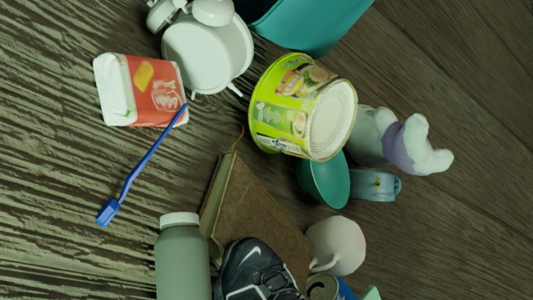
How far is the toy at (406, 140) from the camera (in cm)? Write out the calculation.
Edge pixels: (348, 137), (454, 156)
Real span ≈ 17.7 cm
Apparent span = √((454 - 348)² + (156 - 137)²) = 108 px
Focal length ≈ 750 px
Distance = focal length × real span / apparent span = 750 × 17.7 / 108 = 122.9 cm
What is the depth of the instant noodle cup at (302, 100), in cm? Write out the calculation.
Edge pixels: (248, 107), (358, 107)
Real span ≈ 15.2 cm
Apparent span = 358 - 248 = 110 px
Distance = focal length × real span / apparent span = 750 × 15.2 / 110 = 103.6 cm
